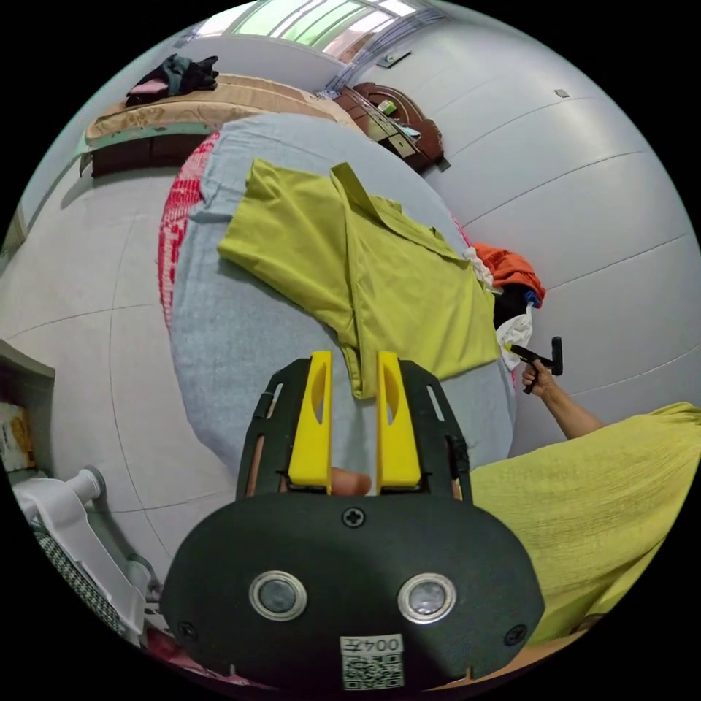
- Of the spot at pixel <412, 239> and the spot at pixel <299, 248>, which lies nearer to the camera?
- The spot at pixel <299, 248>
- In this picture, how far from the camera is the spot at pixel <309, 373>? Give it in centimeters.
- Approximately 10.1 cm
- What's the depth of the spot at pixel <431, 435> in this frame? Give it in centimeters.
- Approximately 7.4 cm
